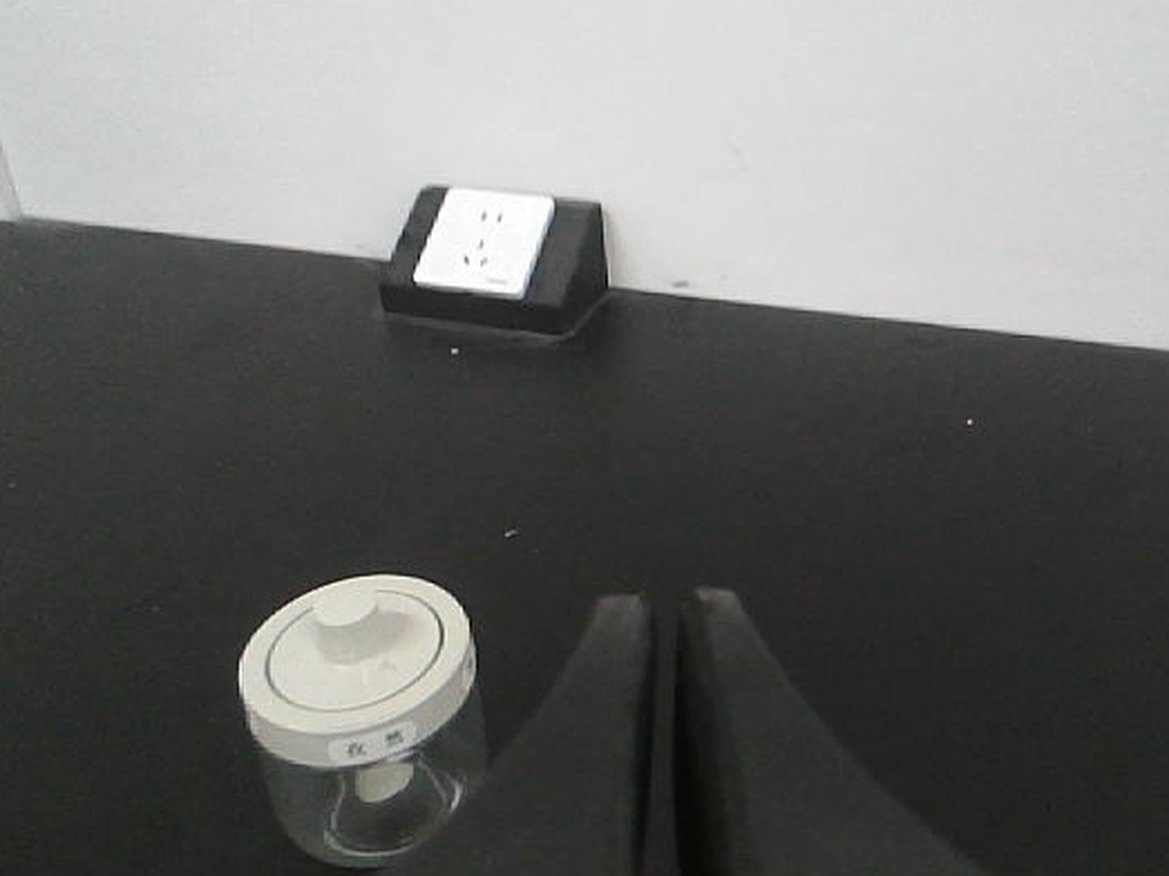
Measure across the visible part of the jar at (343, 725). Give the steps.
Physical size ≈ 7.6 cm
Opposite edges: (257, 745), (477, 696)
Size in the image = sqrt((477 - 257)^2 + (745 - 696)^2) = 225 px
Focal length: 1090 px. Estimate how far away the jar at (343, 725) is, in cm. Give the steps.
Distance = focal length * physical size / size in the image = 1090 * 7.6 / 225 = 36.8 cm
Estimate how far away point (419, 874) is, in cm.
7.4
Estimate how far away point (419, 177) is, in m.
0.857
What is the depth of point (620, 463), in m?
0.641
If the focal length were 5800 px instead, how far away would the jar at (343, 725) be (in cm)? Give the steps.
Distance = focal length * physical size / size in the image = 5800 * 7.6 / 225 = 195.9 cm
